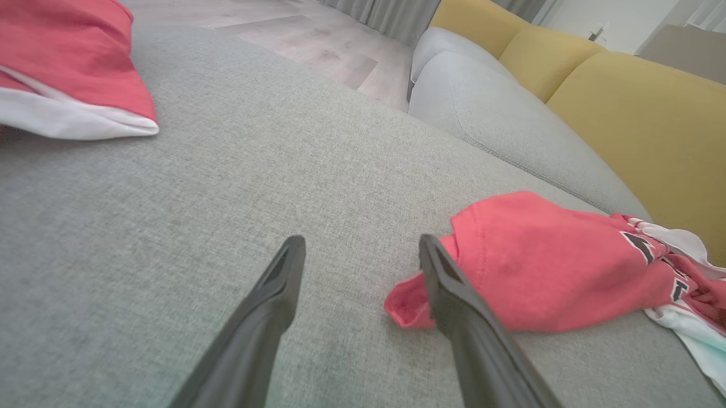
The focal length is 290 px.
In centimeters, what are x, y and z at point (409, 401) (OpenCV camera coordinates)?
(1.9, 8.1, 11.5)

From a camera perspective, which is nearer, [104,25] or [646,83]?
[104,25]

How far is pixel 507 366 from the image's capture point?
6.0cm

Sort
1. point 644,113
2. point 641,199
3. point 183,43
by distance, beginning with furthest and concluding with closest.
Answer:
1. point 644,113
2. point 641,199
3. point 183,43

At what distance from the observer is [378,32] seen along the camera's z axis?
3.26m

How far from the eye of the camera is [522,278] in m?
0.15

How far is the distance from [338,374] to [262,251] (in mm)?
64

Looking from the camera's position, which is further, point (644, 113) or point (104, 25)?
point (644, 113)

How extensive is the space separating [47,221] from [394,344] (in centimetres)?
15.4

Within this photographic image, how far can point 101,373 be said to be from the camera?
3.45 inches

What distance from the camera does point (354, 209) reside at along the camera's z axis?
18.2 centimetres

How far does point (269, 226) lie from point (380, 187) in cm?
8.7

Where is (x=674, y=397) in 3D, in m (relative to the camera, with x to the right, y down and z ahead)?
(0.196, 0.121, 0.166)

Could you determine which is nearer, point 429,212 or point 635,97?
point 429,212

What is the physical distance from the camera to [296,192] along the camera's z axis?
174 millimetres

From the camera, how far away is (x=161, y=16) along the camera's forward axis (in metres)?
1.26

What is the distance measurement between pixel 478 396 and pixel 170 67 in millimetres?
293

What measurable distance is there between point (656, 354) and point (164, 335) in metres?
0.29

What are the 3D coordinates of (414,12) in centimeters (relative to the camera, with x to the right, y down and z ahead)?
(53.7, -199.0, 313.6)

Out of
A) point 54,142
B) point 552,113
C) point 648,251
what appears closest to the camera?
point 54,142

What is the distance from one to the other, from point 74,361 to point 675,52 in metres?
1.99

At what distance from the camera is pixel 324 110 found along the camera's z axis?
273 mm

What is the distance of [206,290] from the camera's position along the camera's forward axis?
117 mm
